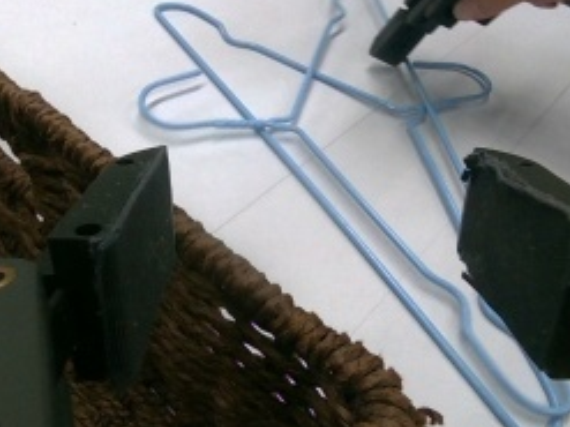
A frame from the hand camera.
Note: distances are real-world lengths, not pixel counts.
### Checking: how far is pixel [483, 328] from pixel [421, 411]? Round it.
17cm.

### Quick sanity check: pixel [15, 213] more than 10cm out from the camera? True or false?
True.

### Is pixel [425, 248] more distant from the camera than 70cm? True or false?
False.

